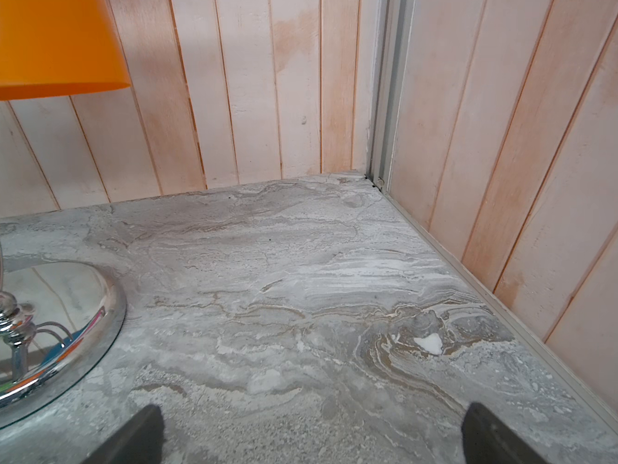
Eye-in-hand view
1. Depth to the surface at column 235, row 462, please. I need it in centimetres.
17.9 centimetres
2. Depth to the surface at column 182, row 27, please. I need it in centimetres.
39.3 centimetres
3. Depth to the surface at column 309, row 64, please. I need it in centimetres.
45.0 centimetres
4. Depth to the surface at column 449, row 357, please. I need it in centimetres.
23.2 centimetres
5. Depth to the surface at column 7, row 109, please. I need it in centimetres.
38.1 centimetres
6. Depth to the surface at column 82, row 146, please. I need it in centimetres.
41.9 centimetres
